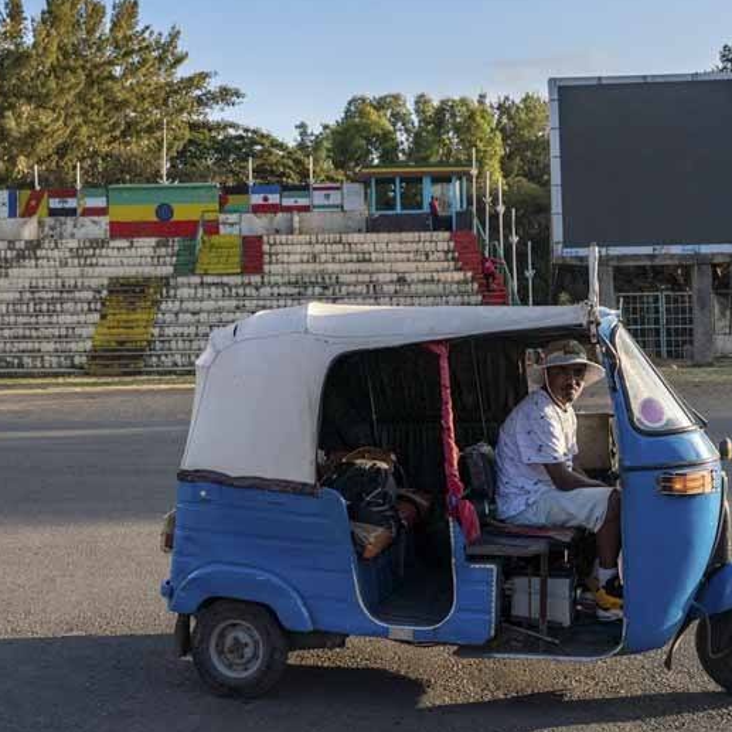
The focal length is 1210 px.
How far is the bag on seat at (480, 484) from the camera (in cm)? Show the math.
Endpoints: (478, 441), (484, 518)
Actual span ≈ 35.8 cm
Span in pixels = sqrt((484 - 478)^2 + (518 - 441)^2) = 77 px
Depth = focal length * actual span / span in pixels = 1210 * 35.8 / 77 = 562.6 cm
